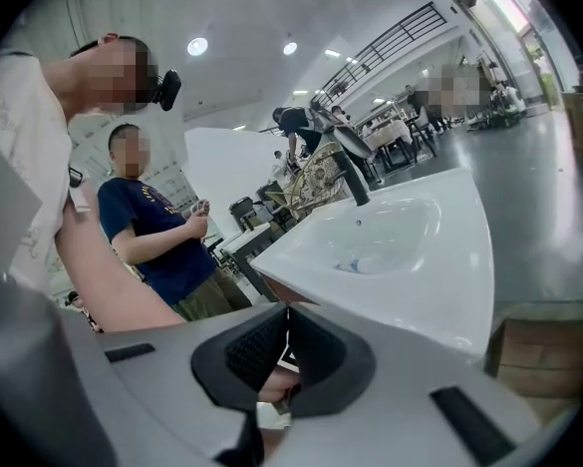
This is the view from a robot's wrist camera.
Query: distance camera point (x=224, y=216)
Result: around 328.2 cm
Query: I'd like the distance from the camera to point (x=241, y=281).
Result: around 262.0 cm
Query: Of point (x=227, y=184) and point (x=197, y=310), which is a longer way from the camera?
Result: point (x=227, y=184)
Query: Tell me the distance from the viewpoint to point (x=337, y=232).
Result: around 47.8 cm
